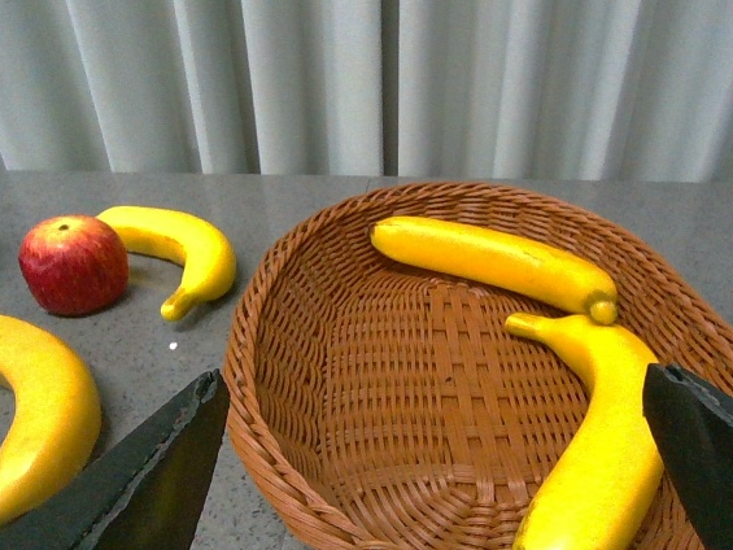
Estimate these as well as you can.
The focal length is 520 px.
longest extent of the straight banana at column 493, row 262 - 7 inches
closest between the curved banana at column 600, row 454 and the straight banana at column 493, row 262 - The curved banana
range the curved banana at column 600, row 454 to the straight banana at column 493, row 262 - 7 inches
